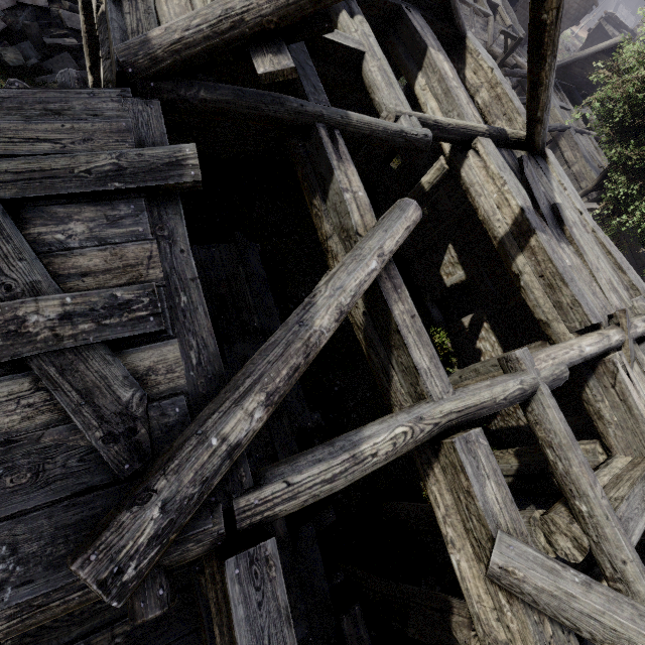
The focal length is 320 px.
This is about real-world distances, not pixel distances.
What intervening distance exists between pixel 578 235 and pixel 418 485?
23.9 feet

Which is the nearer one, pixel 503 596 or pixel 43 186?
pixel 43 186

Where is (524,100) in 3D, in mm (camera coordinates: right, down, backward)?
(11924, -13114, -19031)

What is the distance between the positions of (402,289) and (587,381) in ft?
14.0

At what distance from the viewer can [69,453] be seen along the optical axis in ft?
7.56

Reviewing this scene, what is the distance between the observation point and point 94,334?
8.23ft

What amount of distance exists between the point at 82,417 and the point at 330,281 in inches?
91.8

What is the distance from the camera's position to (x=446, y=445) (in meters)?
3.59

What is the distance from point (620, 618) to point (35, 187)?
19.8 feet

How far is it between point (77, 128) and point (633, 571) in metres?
7.70

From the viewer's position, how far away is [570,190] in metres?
7.66

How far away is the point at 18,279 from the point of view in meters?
2.56

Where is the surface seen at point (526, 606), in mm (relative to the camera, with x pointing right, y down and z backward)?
(1919, 2668, -3033)

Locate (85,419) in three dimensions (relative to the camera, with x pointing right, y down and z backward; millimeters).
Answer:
(-1726, 707, -2346)

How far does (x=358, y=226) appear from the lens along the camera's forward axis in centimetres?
429

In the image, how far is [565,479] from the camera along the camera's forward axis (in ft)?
13.4

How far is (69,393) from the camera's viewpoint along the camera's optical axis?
93.5 inches

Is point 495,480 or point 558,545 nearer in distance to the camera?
point 495,480

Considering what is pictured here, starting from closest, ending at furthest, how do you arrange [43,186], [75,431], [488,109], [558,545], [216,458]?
[216,458]
[75,431]
[43,186]
[558,545]
[488,109]

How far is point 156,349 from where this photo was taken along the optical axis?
2.69 meters

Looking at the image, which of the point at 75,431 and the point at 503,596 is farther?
the point at 503,596

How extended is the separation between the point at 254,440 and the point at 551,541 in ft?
14.8

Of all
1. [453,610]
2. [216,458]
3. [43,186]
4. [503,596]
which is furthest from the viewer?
[453,610]
